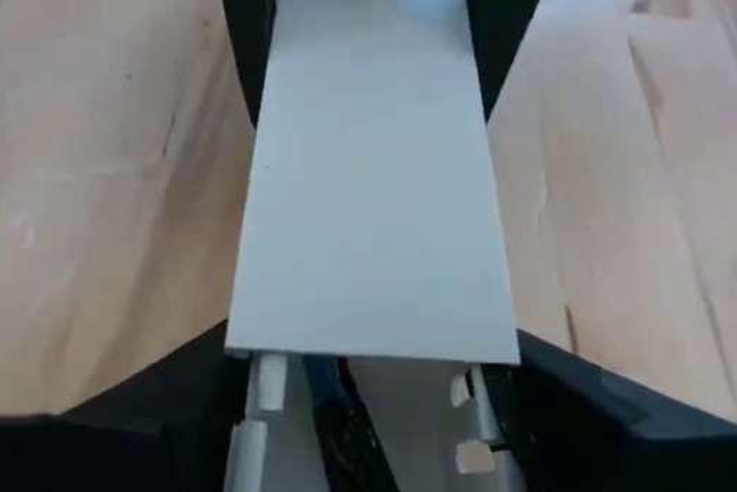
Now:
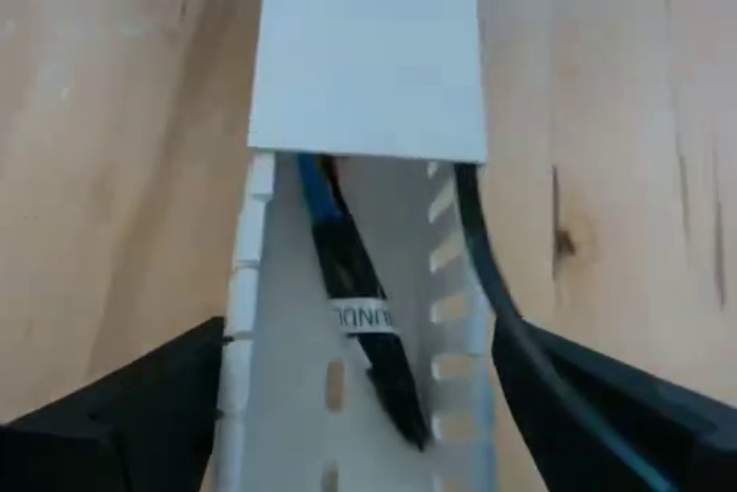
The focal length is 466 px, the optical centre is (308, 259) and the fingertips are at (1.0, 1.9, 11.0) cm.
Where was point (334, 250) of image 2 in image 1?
[339, 445]
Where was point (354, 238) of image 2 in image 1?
[366, 437]
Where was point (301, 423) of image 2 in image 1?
out of view
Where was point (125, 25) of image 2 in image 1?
[101, 166]
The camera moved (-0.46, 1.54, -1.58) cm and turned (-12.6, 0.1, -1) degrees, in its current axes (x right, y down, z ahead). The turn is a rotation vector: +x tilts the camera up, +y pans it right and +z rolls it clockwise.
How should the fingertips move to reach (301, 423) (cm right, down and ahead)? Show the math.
Same point in image 1: out of view, so can't triangulate
Estimated depth ≈ 11.9 cm
Right of the camera = (x − centre x) × depth / focal length = (301 − 308) × 11.9 / 466 = -0.2 cm
Down from the camera = (y − centre y) × depth / focal length = (423 − 259) × 11.9 / 466 = 4.2 cm
From the fingertips = (right, down, depth) − fingertips = (-0.2, 4.2, 11.9) − (1.0, 1.9, 11.0) = (-1.2, 2.3, 0.9) cm
Between the fingers? no
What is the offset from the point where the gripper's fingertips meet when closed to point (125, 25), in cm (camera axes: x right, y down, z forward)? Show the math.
Same point in image 1: (101, 166)
Lens distortion: small
Without the rotation = (101, 166) rotated by (12.6, -0.1, 1) degrees = (87, 48)
Parallax in x = 87 − 125 = -38 px
Pixels from centre = 87 − 308 = -221 px
Depth = (focal length × move right − pixels from centre × move ahead) / parallax = (466 × (-0.46) − (-221) × (-1.58)) / (-38) = (-214.36 − 349.18) / (-38) = -563.54 / (-38) = 14.8 cm
Right of the camera = (x − centre x) × depth / focal length = (125 − 308) × 14.8 / 466 = -5.8 cm
Down from the camera = (y − centre y) × depth / focal length = (25 − 259) × 14.8 / 466 = -7.4 cm
From the fingertips = (right, down, depth) − fingertips = (-5.8, -7.4, 14.8) − (1.0, 1.9, 11.0) = (-6.8, -9.3, 3.8) cm
Between the fingers? no
